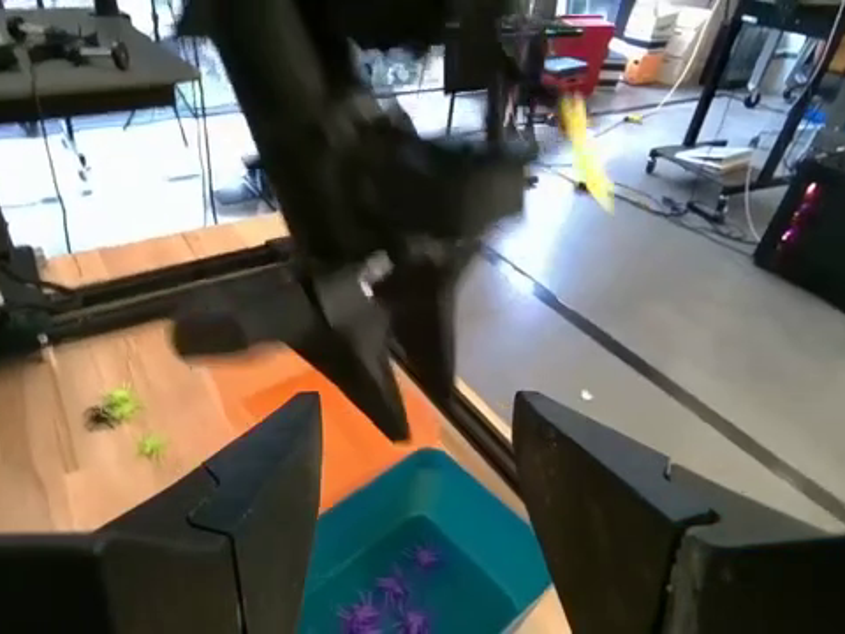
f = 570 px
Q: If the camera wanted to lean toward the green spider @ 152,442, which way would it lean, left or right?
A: Left
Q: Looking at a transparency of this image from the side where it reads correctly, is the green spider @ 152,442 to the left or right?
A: Left
